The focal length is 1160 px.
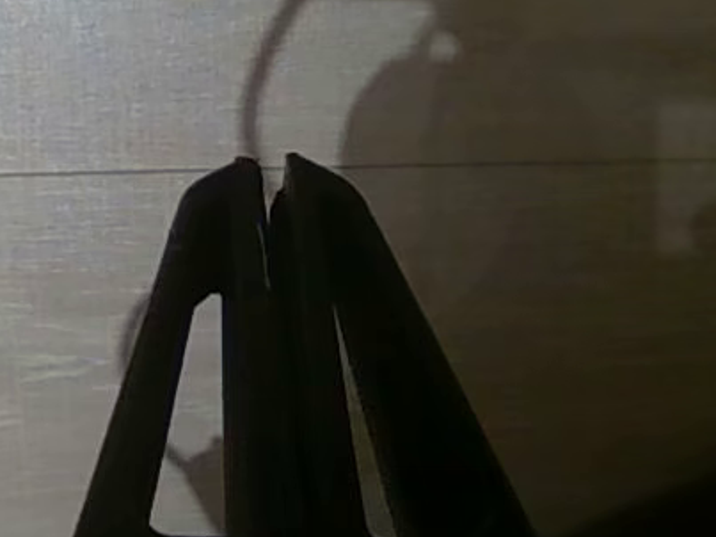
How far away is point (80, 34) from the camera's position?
41.3 cm

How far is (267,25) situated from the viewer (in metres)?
0.42

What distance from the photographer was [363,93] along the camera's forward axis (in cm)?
43.8

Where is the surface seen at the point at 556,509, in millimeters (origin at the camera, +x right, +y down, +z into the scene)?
(85, 104, 530)

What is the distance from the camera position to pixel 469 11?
43.0cm

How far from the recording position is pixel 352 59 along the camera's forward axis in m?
0.43

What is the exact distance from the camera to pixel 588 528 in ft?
1.75

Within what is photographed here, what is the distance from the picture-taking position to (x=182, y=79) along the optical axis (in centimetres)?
42.5

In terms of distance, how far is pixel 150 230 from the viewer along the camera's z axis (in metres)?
0.45

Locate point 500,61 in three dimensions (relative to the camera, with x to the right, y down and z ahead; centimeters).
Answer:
(5.1, -7.7, 44.0)

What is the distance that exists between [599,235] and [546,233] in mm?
21

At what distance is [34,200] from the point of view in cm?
43.7

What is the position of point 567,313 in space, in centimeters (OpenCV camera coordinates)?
(8.2, 1.7, 48.9)

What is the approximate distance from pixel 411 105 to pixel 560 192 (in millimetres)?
69
